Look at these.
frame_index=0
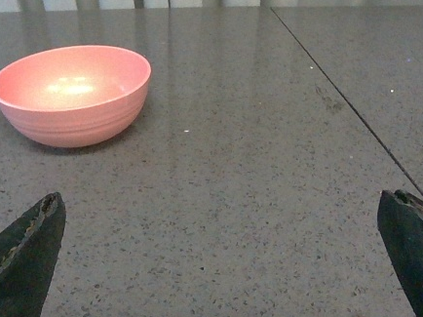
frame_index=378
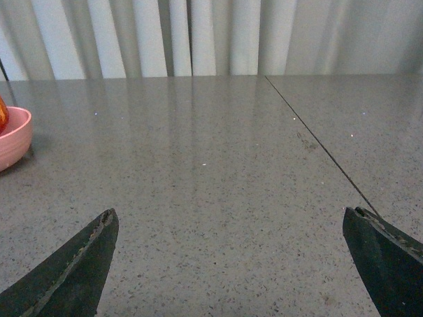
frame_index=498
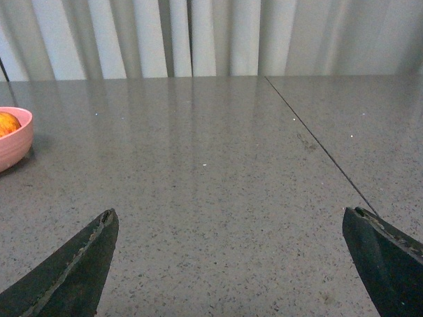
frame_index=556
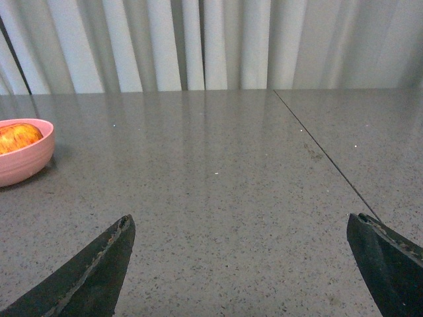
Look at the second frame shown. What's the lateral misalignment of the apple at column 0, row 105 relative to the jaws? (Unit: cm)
left 26.6 centimeters
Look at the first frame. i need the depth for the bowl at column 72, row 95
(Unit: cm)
40.0 centimeters
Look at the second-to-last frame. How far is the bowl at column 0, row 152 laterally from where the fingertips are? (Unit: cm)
left 23.8 centimeters
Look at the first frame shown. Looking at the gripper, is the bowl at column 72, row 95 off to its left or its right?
left
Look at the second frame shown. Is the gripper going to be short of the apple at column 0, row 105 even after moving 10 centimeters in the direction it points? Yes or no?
yes
